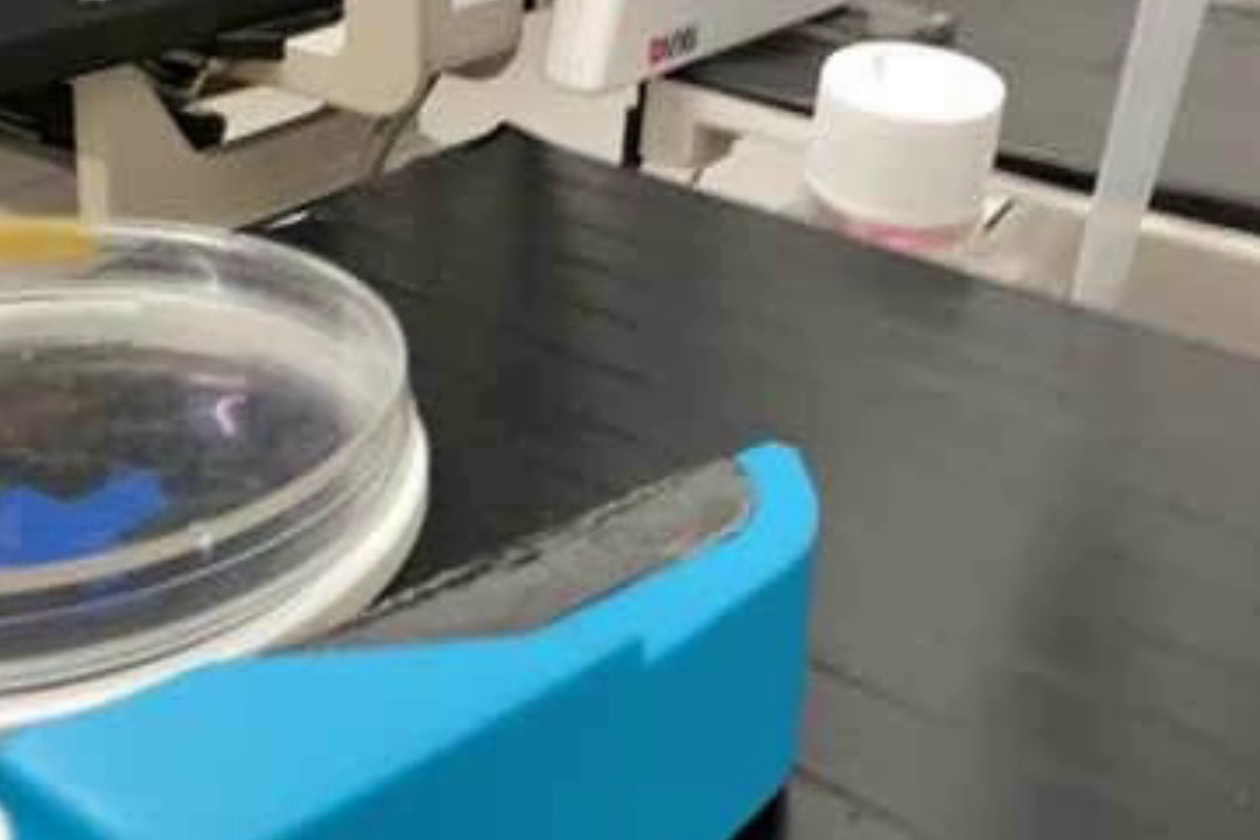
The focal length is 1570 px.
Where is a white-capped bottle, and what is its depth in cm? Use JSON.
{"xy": [908, 141], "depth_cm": 31.9}
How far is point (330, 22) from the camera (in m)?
0.38
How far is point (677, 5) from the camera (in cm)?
40.0
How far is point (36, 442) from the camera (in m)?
0.20
